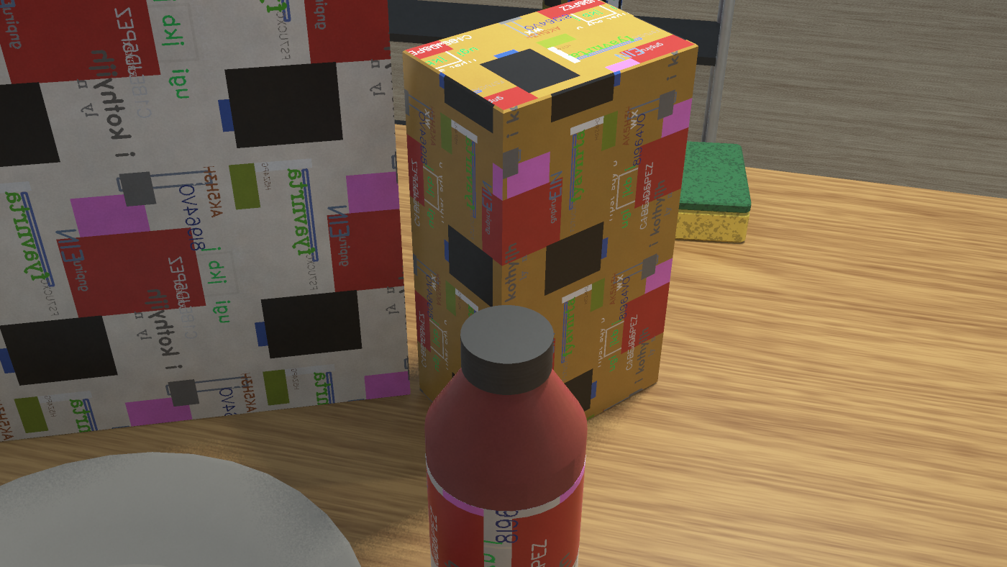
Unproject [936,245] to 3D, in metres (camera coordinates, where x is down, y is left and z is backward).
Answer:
(-0.022, -0.250, -0.620)

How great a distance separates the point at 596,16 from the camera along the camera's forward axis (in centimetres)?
44.0

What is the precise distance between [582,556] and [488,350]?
13.8cm

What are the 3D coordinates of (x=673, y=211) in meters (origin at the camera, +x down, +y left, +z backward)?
(-0.031, -0.073, -0.462)

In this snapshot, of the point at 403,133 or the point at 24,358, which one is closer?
the point at 24,358

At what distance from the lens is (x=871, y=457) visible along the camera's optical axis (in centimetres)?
48.2

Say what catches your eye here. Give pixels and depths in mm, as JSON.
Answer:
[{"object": "box", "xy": [549, 188], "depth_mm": 405}]

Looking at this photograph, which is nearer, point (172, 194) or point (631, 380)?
point (172, 194)

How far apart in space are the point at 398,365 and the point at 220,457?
0.293 feet

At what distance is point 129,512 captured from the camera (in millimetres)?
436

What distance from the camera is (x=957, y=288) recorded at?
0.586 m

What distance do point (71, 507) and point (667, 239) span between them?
272mm

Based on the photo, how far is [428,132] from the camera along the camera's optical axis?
0.419 meters

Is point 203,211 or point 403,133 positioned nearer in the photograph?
point 203,211

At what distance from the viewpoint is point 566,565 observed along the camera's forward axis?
38.6 centimetres

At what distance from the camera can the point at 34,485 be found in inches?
17.15

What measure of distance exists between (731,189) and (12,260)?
1.246 ft

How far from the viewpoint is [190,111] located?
1.341 ft
